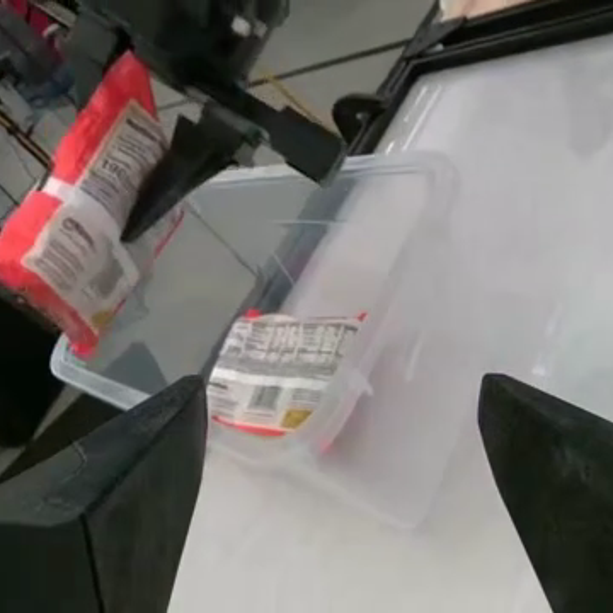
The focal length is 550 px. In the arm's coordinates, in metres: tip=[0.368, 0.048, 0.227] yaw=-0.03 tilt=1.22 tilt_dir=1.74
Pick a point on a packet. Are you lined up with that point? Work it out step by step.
Packet: pixel (80, 203)
Spot straight below the gripper: below the image
Offset right in the image ≈ -0.113 m
Offset up in the image ≈ 0.144 m
Image right, in the arm's axes = (cos(yaw), sin(yaw)) = (cos(-0.03), sin(-0.03)) = (1.000, -0.030)
Image up, in the arm's axes = (-sin(yaw), cos(yaw)) = (0.030, 1.000)
Move = offset right * image right + offset up * image up = -0.113 * (1.000, -0.030) + 0.144 * (0.030, 1.000) = (-0.109, 0.147) m
Target = tip + move = (0.368, 0.048) + (-0.109, 0.147) = (0.259, 0.195) m
Length of the move = sqrt((-0.109)^2 + 0.147^2) = 0.183 m
Lined up (within 0.02 m)? 0.183 >= 0.02, so no
